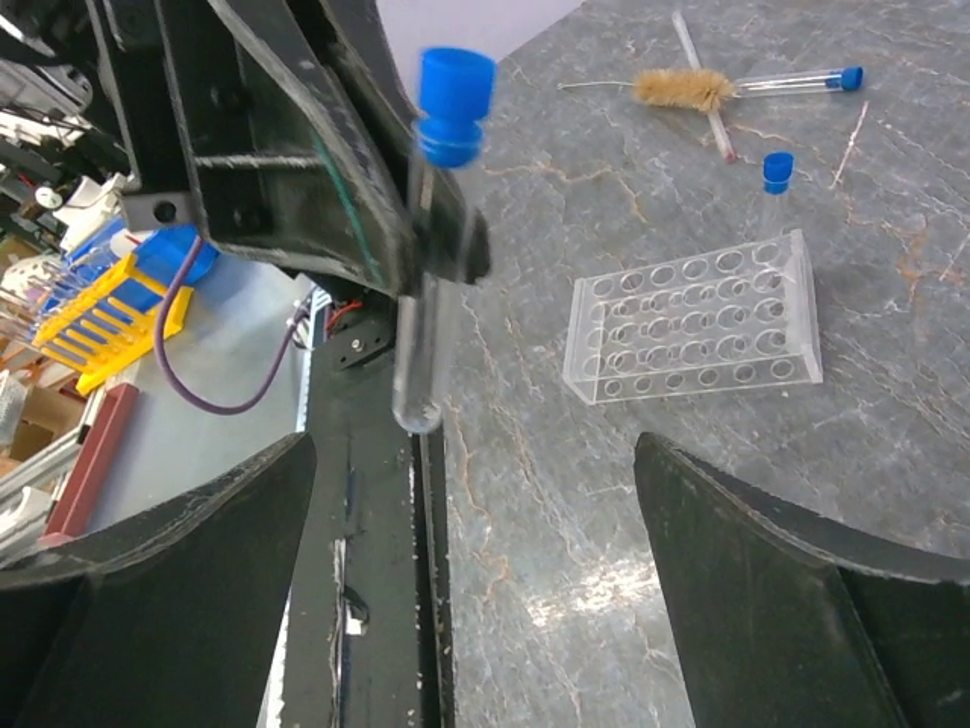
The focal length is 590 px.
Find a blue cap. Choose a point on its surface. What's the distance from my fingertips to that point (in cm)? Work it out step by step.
Where the fingertips would meet: at (474, 448), depth ≈ 14.9 cm
Blue cap: at (456, 84), depth ≈ 9.7 cm
Forward = object depth - fingertip depth = 9.7 - 14.9 = -5.2 cm
Right of the fingertips ≈ -0.2 cm
Down from the fingertips ≈ -6.7 cm
Distance = √(forward² + right² + down²) = √((-5.2)² + (-0.2)² + (-6.7)²) = 8.5 cm
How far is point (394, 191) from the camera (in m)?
0.12
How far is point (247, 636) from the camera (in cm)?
10.6
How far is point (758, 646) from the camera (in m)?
0.09
